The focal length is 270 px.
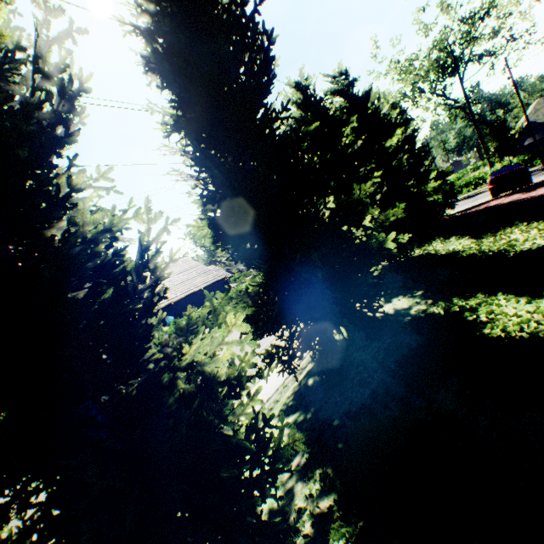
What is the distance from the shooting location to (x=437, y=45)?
32.3m

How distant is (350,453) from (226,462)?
2337 millimetres

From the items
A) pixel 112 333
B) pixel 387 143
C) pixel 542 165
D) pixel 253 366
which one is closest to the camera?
pixel 112 333

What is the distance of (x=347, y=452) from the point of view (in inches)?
170

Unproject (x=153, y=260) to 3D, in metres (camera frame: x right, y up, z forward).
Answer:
(-1.67, 0.16, 3.84)

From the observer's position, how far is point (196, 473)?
301cm

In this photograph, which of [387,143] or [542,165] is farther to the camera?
[542,165]

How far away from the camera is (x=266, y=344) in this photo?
42.2 feet

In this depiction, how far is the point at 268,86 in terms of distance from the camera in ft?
23.7

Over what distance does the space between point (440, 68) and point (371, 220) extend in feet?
113

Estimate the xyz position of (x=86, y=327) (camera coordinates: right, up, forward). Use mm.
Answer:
(-2062, -618, 3020)

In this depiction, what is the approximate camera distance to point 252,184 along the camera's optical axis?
21.8ft

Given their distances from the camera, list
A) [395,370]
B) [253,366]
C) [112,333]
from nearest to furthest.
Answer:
[112,333], [253,366], [395,370]

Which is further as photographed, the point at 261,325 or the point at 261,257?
the point at 261,257

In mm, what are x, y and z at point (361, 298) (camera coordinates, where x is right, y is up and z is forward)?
(2030, -606, 6156)

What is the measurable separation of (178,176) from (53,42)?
435 cm

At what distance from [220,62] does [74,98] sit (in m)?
3.49

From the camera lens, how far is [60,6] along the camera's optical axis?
3.40 meters

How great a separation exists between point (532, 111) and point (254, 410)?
5806 centimetres

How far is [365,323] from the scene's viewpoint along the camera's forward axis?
6.79 meters

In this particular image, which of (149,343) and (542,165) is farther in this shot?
(542,165)

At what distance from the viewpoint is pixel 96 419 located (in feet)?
12.0

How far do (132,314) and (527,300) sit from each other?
21.6 feet
